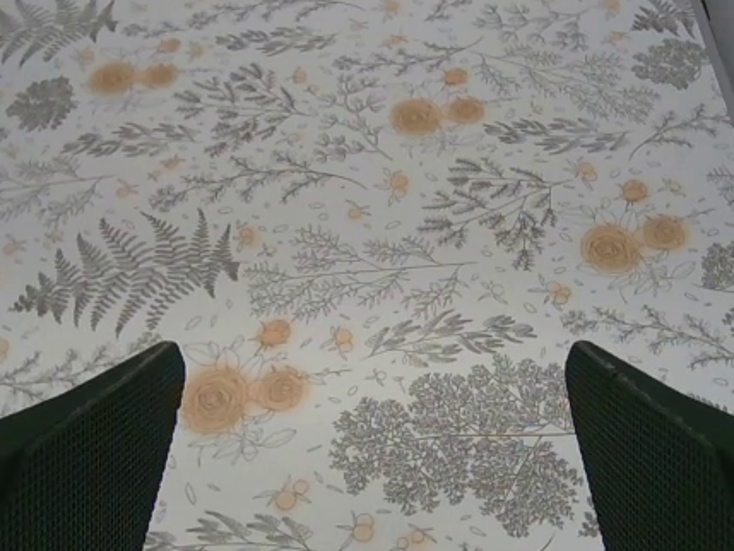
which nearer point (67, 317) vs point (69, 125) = point (67, 317)
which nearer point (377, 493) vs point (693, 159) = point (377, 493)
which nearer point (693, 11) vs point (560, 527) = point (560, 527)
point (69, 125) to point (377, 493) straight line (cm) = 38
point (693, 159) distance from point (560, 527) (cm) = 29
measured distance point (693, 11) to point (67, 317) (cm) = 56
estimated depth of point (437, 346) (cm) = 43
